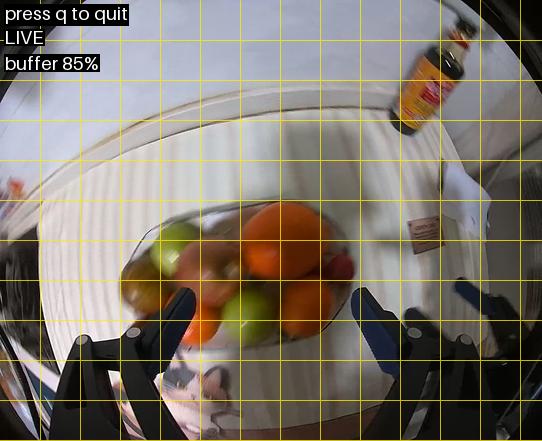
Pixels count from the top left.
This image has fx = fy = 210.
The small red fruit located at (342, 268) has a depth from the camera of 19.4 cm.
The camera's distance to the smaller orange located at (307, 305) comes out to 17.7 cm.
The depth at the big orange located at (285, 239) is 17.2 cm.
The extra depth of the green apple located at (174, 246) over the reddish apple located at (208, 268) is 4.4 cm.
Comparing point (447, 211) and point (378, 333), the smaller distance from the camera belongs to point (378, 333).
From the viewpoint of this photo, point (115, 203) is 26.6 cm away.
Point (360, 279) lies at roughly 24.0 cm from the camera.
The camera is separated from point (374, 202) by 25.8 cm.
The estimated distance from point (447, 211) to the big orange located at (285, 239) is 28.5 cm.
